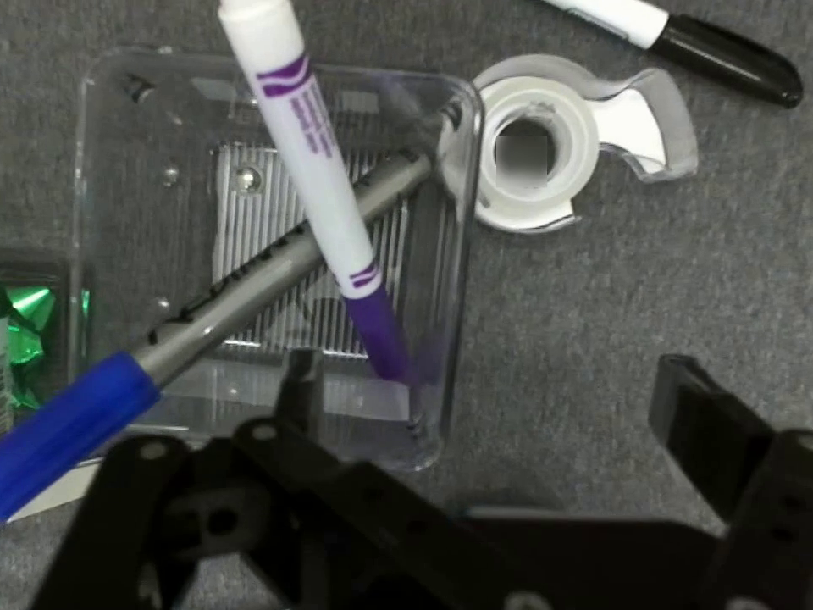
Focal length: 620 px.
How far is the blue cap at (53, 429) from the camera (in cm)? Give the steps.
Real size ≈ 1.6 cm
Edges: (39, 410), (79, 462)
Size in the image = √((79 − 39)² + (462 − 410)²) = 66 px
Distance = focal length × real size ÷ size in the image = 620 × 1.6 ÷ 66 = 15.0 cm
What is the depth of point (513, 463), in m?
0.240
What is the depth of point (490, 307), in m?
0.233
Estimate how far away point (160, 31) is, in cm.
22.8
